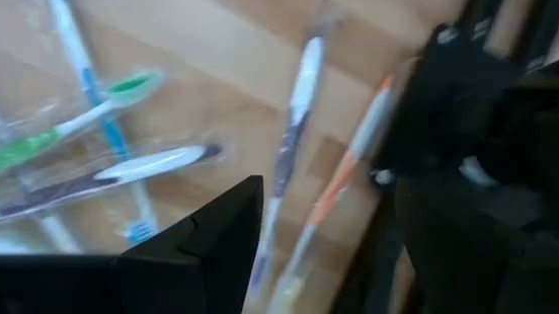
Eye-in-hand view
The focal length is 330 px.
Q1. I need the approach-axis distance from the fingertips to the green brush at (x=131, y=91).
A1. The gripper's remaining advance to be level with the green brush at (x=131, y=91) is 10.0 centimeters.

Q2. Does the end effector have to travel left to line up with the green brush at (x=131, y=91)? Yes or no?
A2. Yes.

